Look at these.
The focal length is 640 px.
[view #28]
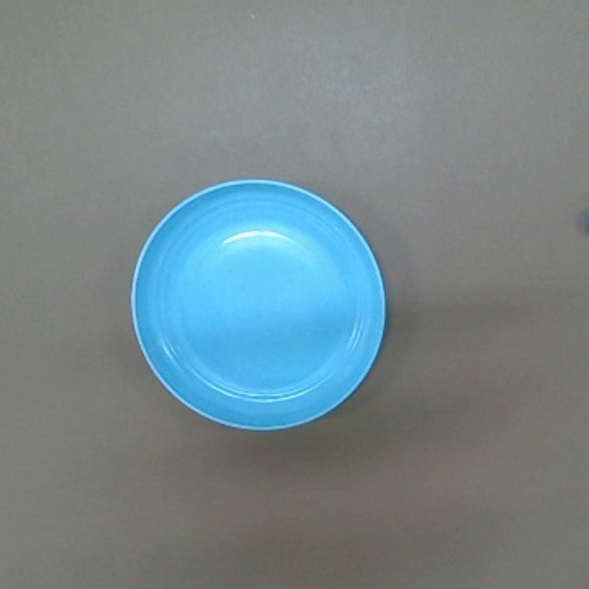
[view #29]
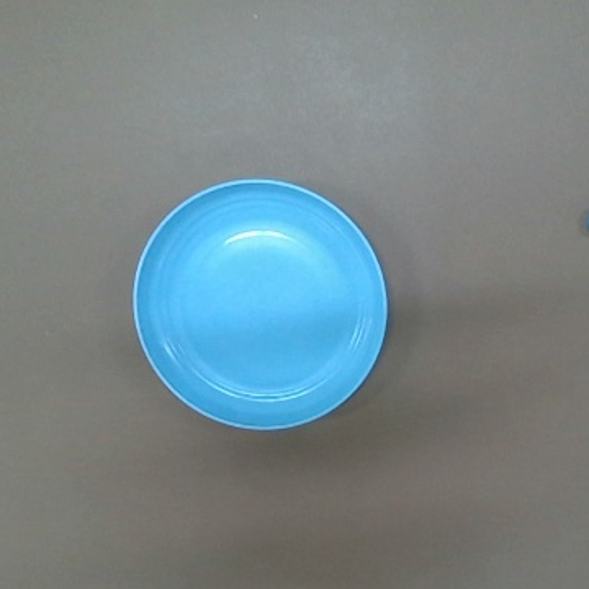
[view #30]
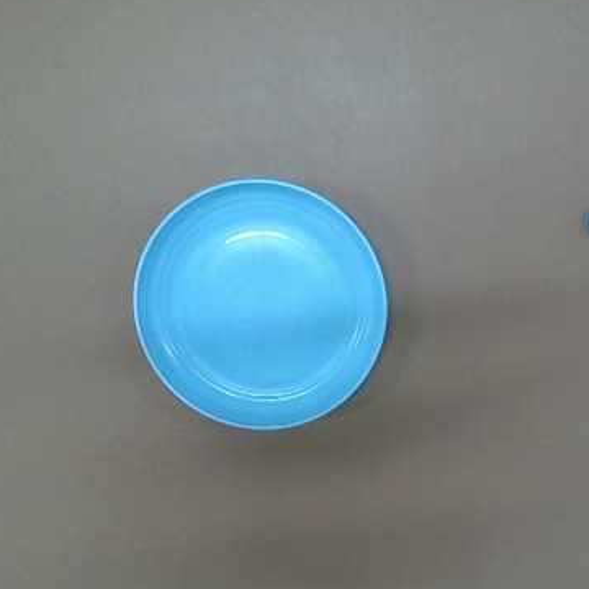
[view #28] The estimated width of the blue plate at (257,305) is 19.7 centimetres.
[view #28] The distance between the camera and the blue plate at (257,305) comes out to 51.4 centimetres.
